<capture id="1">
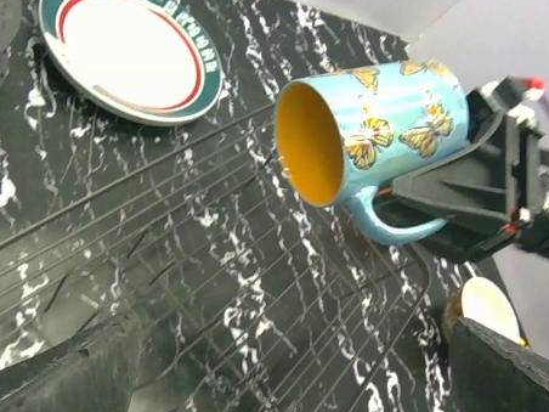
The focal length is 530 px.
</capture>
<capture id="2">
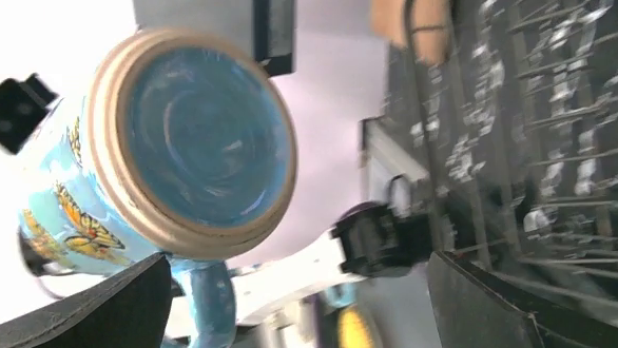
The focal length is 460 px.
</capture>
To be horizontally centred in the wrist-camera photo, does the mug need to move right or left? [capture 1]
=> left
